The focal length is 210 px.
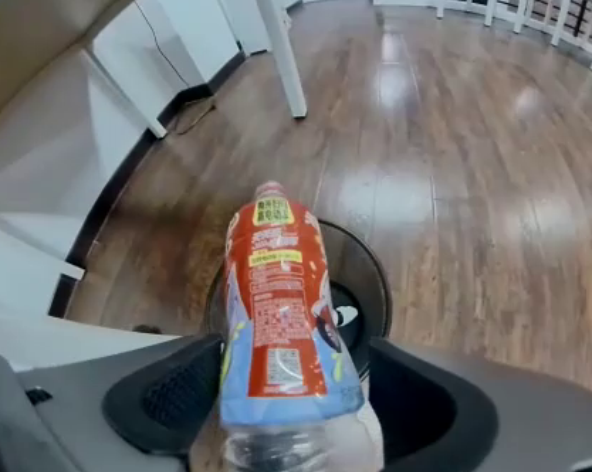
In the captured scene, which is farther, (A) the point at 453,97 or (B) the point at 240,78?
(B) the point at 240,78

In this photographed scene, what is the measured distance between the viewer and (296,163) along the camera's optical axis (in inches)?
28.27

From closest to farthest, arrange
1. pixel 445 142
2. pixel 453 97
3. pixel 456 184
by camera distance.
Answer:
pixel 456 184, pixel 445 142, pixel 453 97

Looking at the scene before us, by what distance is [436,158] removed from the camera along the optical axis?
0.587 m

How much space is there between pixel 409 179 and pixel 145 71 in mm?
1519

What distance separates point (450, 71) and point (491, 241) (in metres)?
0.971

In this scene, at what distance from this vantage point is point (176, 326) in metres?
0.564

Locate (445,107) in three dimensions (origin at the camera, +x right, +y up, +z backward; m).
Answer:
(0.600, 0.521, -0.679)

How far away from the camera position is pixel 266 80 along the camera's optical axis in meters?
1.105

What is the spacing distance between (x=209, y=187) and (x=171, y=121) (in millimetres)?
854

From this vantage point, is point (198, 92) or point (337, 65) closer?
point (337, 65)

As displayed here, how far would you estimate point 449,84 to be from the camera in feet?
2.429

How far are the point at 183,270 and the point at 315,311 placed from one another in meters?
0.679

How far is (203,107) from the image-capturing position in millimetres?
1143

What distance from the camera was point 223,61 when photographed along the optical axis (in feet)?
3.900

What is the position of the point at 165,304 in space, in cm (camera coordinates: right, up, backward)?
(-41.9, -21.9, -60.8)

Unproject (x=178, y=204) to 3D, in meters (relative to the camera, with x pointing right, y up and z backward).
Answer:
(-0.474, 0.126, -0.793)

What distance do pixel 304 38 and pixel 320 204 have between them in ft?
5.571

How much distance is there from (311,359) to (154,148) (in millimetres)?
1457

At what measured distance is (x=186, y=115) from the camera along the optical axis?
45.54 inches

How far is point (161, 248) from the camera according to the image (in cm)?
71.5

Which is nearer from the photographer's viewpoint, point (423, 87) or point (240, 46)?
point (423, 87)

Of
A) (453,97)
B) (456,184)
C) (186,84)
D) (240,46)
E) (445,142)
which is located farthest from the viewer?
(240,46)
